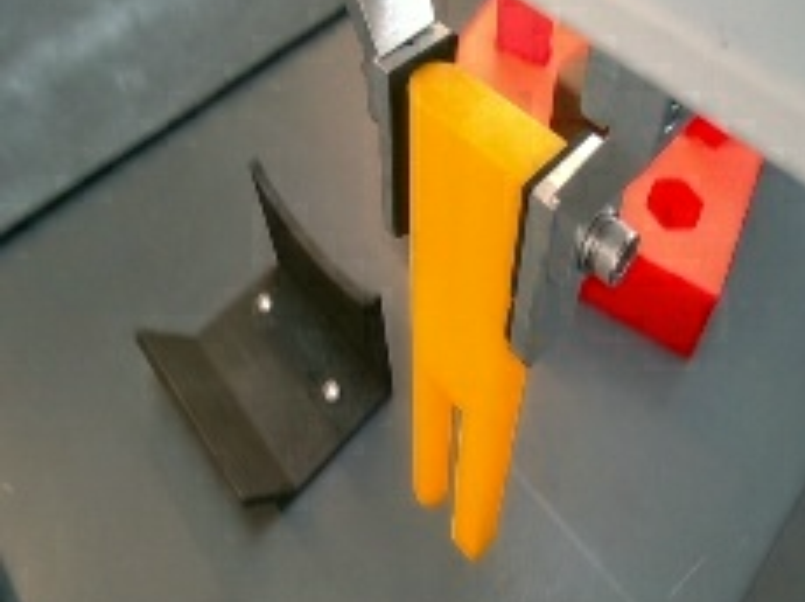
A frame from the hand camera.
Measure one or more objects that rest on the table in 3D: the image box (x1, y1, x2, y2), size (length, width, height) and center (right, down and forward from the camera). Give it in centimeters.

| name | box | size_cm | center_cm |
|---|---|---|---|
| black metal bracket | [136, 161, 392, 504] | [11.9, 10.4, 6.0] | [-8.5, 3.5, 34.0] |

